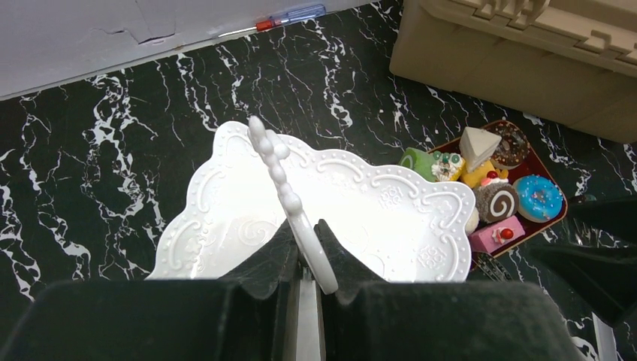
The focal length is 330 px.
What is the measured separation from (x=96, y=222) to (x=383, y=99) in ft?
1.41

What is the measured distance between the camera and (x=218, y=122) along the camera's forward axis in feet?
1.51

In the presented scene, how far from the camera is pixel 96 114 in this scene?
0.44 meters

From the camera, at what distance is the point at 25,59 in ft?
1.38

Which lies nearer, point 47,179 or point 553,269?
point 553,269

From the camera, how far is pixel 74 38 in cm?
42.7

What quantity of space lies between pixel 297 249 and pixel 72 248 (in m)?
0.41

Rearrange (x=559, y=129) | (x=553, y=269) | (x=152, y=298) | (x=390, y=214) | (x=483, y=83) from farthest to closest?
(x=559, y=129)
(x=483, y=83)
(x=553, y=269)
(x=390, y=214)
(x=152, y=298)

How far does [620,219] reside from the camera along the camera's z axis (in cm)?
29.4

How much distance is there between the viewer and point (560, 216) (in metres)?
0.46

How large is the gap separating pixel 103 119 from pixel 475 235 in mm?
523

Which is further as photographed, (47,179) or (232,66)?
(232,66)

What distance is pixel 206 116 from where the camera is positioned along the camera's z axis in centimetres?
46.0

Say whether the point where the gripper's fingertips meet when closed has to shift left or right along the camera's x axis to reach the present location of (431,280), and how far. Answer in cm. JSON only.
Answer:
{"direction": "right", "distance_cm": 6.2}

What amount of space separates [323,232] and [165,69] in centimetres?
45.6

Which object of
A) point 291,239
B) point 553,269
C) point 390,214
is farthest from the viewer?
point 553,269

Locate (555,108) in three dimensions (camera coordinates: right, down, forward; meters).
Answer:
(0.368, -0.113, 0.485)

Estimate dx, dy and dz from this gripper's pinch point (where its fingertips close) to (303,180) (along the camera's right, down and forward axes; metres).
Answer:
(-0.002, -0.020, 0.020)

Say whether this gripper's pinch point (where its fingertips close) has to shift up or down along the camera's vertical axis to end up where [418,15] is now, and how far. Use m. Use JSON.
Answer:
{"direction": "up", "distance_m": 0.223}

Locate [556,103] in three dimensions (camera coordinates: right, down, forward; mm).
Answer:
(359, -118, 471)

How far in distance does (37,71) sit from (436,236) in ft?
1.79

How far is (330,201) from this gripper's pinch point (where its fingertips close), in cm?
2.3

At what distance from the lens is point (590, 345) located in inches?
16.78

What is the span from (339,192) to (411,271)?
0.05 metres

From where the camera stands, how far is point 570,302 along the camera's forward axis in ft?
1.45

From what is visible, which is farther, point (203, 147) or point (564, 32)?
point (203, 147)

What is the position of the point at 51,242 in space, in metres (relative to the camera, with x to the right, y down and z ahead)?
(-0.315, 0.071, 0.386)
